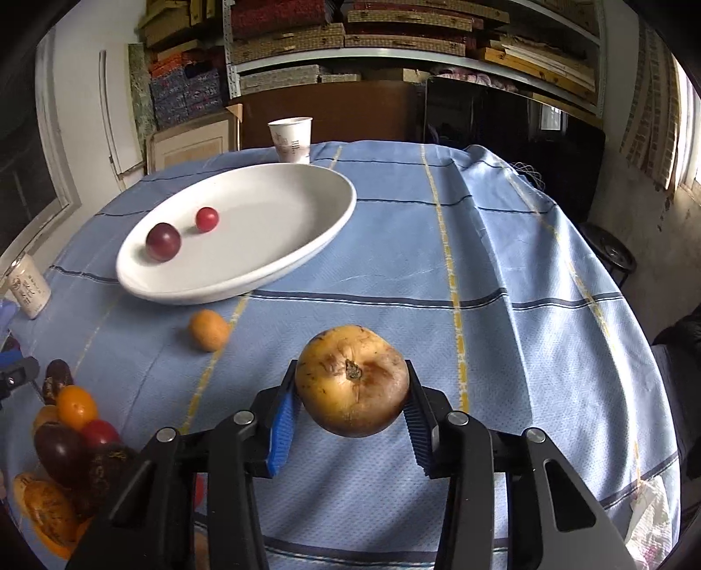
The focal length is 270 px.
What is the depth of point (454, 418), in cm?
7.4
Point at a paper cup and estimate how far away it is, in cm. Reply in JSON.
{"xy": [290, 135], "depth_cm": 36.8}
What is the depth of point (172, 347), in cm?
16.4
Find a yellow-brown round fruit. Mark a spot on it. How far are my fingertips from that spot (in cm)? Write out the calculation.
Where the fingertips would meet: at (354, 373), depth ≈ 12.9 cm
Yellow-brown round fruit: at (351, 379), depth ≈ 9.3 cm
Forward = object depth - fingertip depth = 9.3 - 12.9 = -3.6 cm
Right of the fingertips ≈ -0.1 cm
Down from the fingertips ≈ -0.8 cm
Total distance = √(forward² + right² + down²) = √((-3.6)² + (-0.1)² + (-0.8)²) = 3.7 cm
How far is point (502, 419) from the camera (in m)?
0.12
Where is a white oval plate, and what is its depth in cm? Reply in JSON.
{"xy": [283, 212], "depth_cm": 28.2}
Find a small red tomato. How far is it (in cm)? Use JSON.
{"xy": [208, 218], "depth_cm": 24.8}
